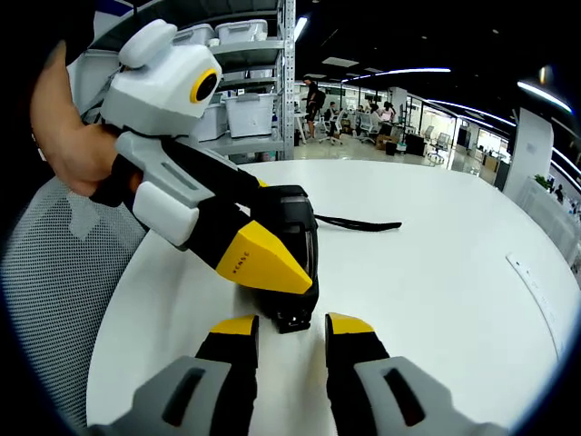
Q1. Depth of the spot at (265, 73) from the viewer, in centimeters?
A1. 156.8 cm

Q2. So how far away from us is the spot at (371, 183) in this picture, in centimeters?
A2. 37.2 cm

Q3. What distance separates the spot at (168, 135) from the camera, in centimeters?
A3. 9.8 cm

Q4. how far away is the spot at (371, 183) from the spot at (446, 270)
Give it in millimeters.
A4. 246 mm

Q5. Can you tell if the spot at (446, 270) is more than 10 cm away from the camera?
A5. yes

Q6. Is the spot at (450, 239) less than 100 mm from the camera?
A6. no

